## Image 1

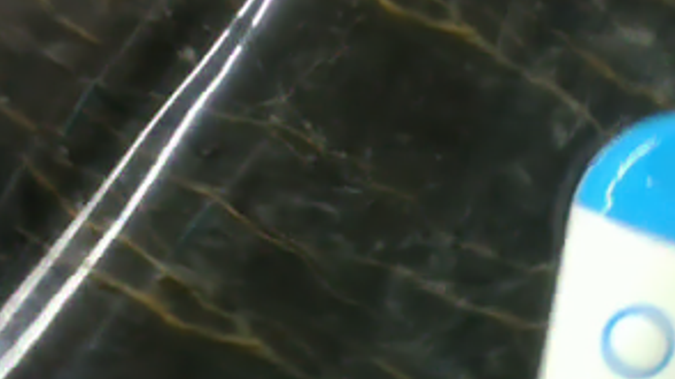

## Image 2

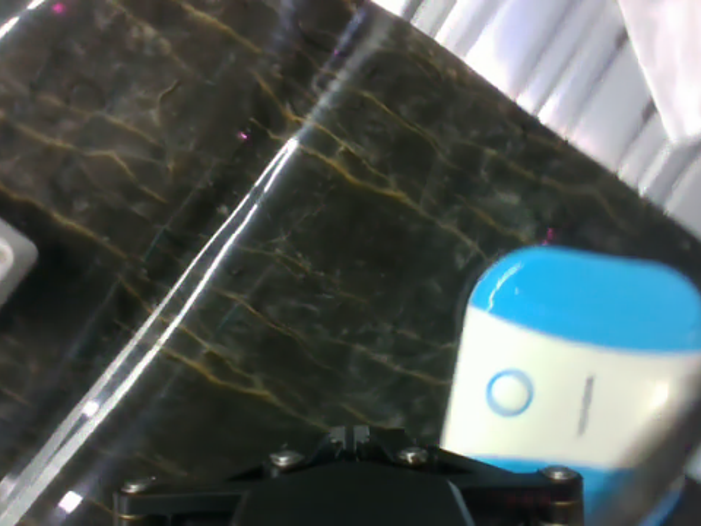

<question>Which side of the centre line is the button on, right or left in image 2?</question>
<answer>right</answer>
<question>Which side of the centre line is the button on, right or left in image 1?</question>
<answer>right</answer>
